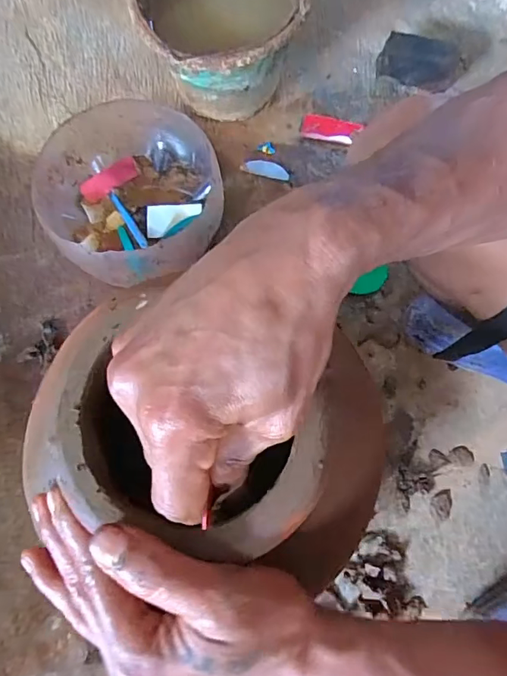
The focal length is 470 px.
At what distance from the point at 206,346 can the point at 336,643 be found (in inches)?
6.28

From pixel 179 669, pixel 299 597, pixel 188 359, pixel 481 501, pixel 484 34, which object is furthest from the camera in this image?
pixel 484 34

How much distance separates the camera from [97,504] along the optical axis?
0.726ft

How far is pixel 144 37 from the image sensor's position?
25.16 inches

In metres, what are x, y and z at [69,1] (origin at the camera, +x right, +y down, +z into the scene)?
(-0.338, -0.618, 0.868)

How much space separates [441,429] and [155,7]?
709mm

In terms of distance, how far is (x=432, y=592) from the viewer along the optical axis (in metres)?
0.569

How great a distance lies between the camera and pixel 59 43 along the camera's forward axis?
0.858 m

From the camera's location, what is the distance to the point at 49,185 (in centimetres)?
68.3

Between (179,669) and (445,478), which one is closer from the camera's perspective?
(179,669)

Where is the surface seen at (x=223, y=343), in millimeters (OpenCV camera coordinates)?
(-11, 2, 175)

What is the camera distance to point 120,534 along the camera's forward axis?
206mm

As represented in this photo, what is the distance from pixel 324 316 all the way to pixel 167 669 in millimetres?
165

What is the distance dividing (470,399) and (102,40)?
0.865 metres

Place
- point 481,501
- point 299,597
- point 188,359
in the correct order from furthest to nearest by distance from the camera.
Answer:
point 481,501 > point 299,597 > point 188,359

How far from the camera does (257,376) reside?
6.93 inches

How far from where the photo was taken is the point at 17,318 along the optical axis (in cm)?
68.8

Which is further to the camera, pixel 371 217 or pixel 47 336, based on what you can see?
pixel 47 336

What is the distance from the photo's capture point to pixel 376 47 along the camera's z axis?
0.815 metres

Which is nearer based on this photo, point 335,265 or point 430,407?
point 335,265

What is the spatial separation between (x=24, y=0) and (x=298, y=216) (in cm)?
100.3

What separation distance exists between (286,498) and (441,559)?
46.1 cm

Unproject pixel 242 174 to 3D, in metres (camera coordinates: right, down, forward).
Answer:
(-0.018, -0.261, 0.751)
